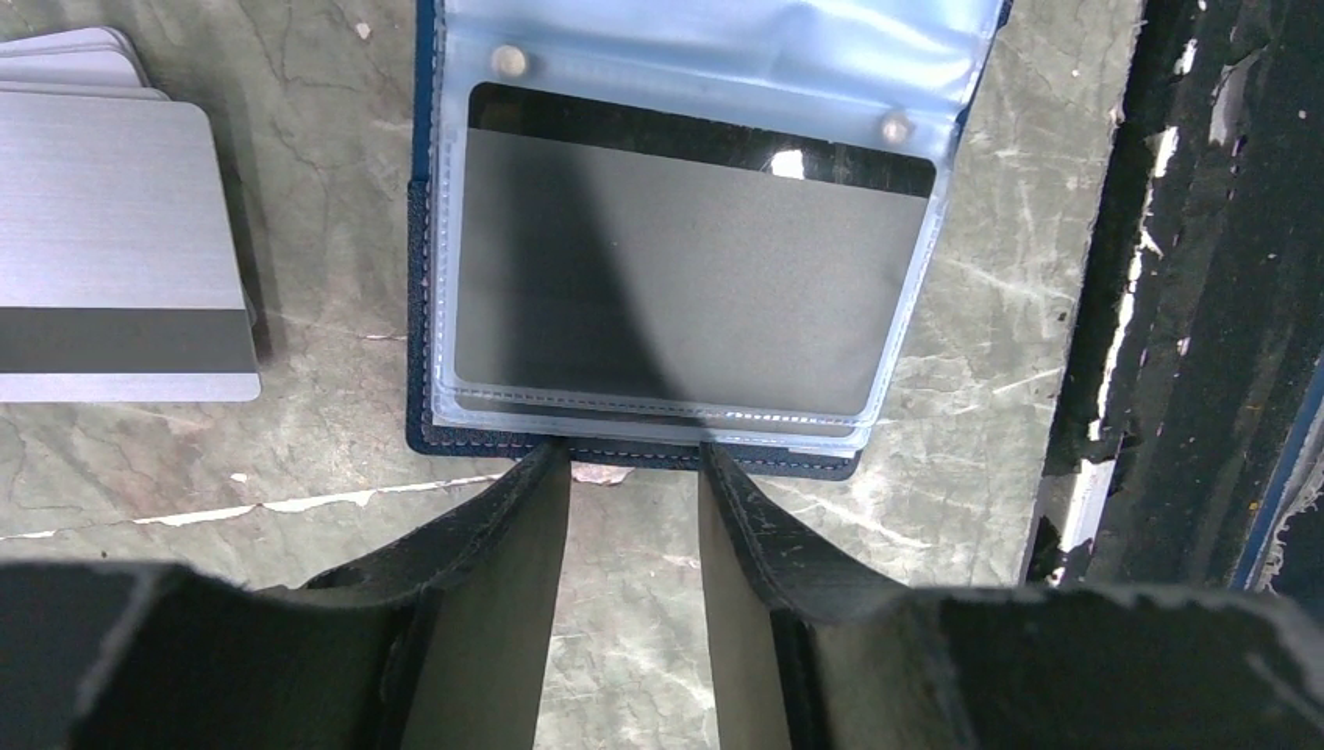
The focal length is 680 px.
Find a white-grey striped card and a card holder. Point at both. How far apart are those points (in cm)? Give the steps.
White-grey striped card: at (117, 250), depth: about 11.6 cm
Card holder: at (687, 235), depth: about 12.3 cm
Offset in the image plane: about 9.9 cm
Depth offset = 12.3 - 11.6 = 0.7 cm
Distance = sqrt(offset in the image plane^2 + depth offset^2) = sqrt(9.9^2 + 0.7^2) = 9.9 cm
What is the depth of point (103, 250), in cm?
11.5
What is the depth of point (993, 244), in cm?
14.8
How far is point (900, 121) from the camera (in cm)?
12.3
